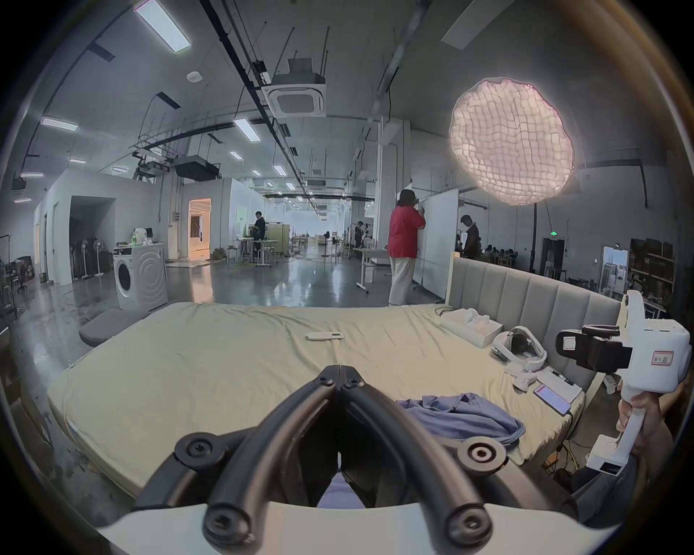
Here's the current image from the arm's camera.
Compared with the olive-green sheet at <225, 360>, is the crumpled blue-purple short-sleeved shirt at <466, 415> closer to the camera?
yep
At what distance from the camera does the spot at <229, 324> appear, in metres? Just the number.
0.896
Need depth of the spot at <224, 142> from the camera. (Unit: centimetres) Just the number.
547.7
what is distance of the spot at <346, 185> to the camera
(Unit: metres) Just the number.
7.599
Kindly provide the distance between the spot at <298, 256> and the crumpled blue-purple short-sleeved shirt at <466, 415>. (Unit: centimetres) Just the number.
691.9
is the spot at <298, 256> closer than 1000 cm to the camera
yep
